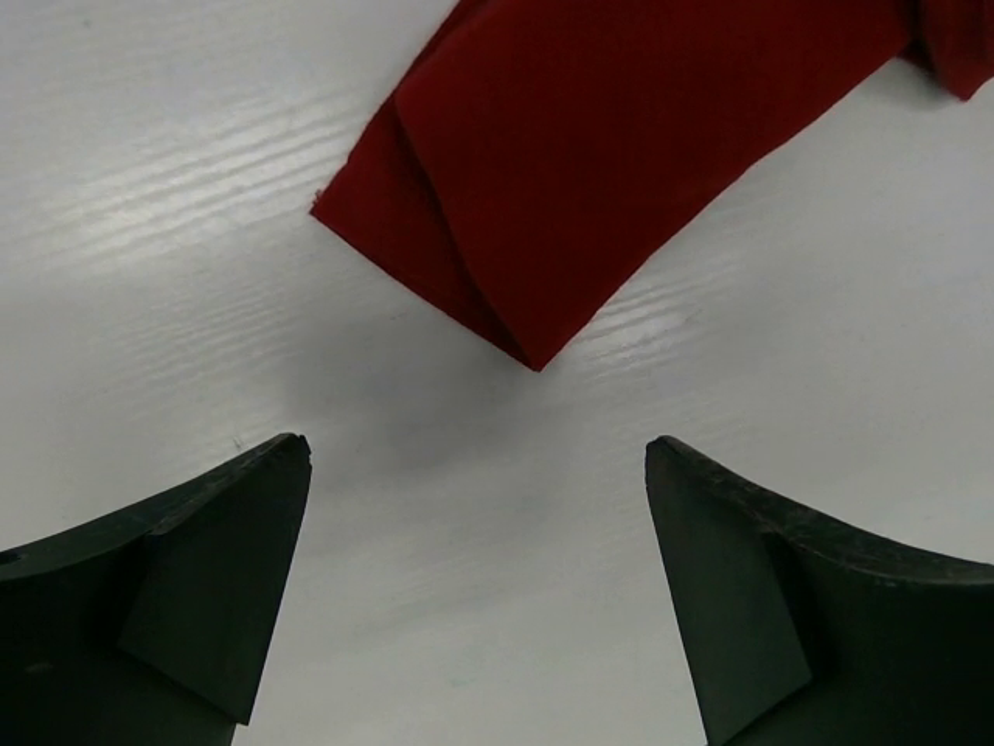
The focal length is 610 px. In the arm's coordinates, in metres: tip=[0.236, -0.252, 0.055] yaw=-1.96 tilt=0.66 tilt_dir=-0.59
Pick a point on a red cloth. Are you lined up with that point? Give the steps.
Red cloth: pixel (556, 132)
Spot straight below the gripper: (462, 399)
Offset right in the picture ≈ 0.026 m
Offset up in the picture ≈ 0.078 m
Picture right, in the arm's axes = (cos(yaw), sin(yaw)) = (cos(-1.96), sin(-1.96)) = (-0.379, -0.925)
Picture up, in the arm's axes = (-sin(yaw), cos(yaw)) = (0.925, -0.379)
Move = offset right × picture right + offset up × picture up = 0.026 × (-0.379, -0.925) + 0.078 × (0.925, -0.379) = (0.062, -0.054) m
Goal = tip + move = (0.236, -0.252) + (0.062, -0.054) = (0.298, -0.306) m
Distance to move = √(0.062² + (-0.054)²) = 0.082 m
Lined up (within 0.02 m)? 0.082 ≥ 0.02, so no
